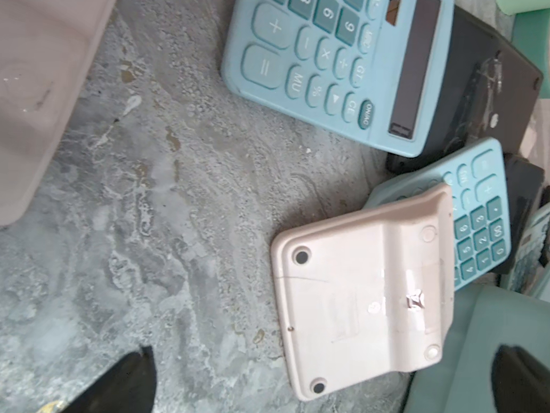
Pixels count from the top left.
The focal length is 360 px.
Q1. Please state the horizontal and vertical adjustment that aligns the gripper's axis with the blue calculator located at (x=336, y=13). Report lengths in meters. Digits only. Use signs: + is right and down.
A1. [0.008, -0.064]

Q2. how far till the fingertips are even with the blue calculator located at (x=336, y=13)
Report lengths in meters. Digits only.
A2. 0.161

